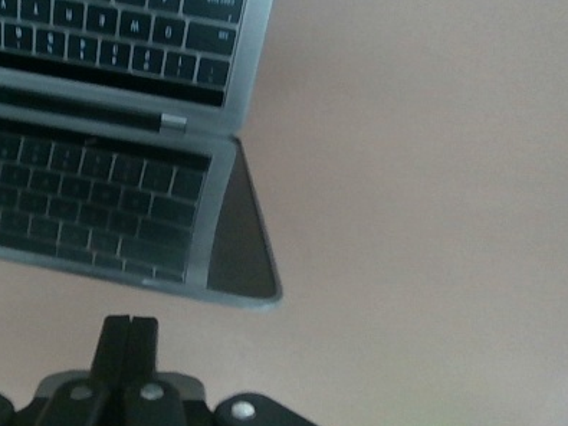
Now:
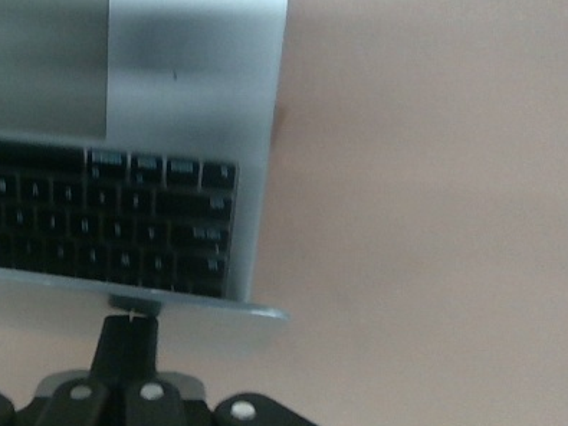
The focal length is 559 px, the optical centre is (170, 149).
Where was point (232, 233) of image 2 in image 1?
[246, 2]
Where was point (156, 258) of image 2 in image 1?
[166, 25]
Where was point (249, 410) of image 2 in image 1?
on the gripper
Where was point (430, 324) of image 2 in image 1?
[426, 116]
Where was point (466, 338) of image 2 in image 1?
[457, 133]
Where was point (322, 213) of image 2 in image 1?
out of view
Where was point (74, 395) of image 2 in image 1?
on the gripper
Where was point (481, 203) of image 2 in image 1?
out of view
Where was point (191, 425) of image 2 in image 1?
on the gripper
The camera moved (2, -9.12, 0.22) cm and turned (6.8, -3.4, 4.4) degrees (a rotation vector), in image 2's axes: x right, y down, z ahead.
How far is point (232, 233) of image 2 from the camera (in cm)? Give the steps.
Same point in image 1: (246, 2)
Lens distortion: small
Corrected for the turn = (246, 2) rotated by (-6.8, 3.4, -4.4) degrees = (269, 64)
Parallax in y = 64 - 233 = -169 px
Pixels from centre = 64 - 149 = -85 px
Depth = (focal length × move down - pixels from centre × move ahead) / parallax = (559 × (-9.12) - (-85) × 0.22) / (-169) = (-5098.08 - (-18.7)) / (-169) = -5079.38 / (-169) = 30.1 cm
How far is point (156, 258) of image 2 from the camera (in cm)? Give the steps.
Same point in image 1: (166, 25)
Lens distortion: small
Corrected for the turn = (166, 25) rotated by (-6.8, 3.4, -4.4) degrees = (192, 92)
Parallax in y = 92 - 258 = -166 px
Pixels from centre = 92 - 149 = -57 px
Depth = (focal length × move down - pixels from centre × move ahead) / parallax = (559 × (-9.12) - (-57) × 0.22) / (-166) = (-5098.08 - (-12.54)) / (-166) = -5085.54 / (-166) = 30.6 cm
